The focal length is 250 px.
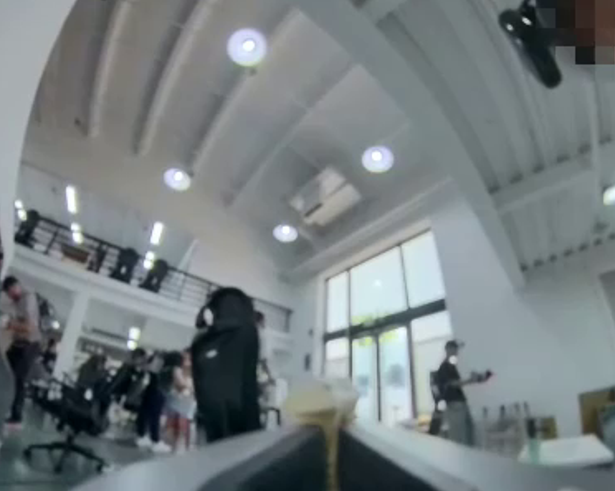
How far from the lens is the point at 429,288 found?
4529mm

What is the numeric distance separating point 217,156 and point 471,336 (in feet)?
21.16

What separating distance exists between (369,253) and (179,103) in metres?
5.51

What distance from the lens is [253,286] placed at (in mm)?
6616

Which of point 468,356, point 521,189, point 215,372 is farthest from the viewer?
point 468,356

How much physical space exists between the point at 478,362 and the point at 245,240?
6177 millimetres

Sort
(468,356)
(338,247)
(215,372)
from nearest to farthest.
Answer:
(215,372) → (468,356) → (338,247)

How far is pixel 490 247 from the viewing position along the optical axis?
141.03 inches

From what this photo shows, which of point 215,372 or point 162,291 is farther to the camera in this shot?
point 162,291

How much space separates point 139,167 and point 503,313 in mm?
8043

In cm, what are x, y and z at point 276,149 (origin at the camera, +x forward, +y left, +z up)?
(541.3, 66.6, 208.8)

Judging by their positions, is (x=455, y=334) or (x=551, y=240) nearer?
(x=551, y=240)

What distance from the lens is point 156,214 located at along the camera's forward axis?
18.927ft

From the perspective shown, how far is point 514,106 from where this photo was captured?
4.606ft

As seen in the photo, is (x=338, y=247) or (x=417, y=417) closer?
(x=417, y=417)

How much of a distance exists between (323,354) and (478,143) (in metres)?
5.44

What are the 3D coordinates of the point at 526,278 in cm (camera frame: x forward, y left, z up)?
(292.1, -326.3, -34.4)

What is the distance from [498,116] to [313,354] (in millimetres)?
5681

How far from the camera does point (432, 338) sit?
402.3 centimetres

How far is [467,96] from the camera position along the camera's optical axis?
57.20 inches

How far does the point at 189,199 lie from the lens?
632.7cm

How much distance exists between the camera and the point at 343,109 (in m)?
4.69

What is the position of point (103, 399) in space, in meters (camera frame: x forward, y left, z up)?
(1.413, 1.644, -1.099)
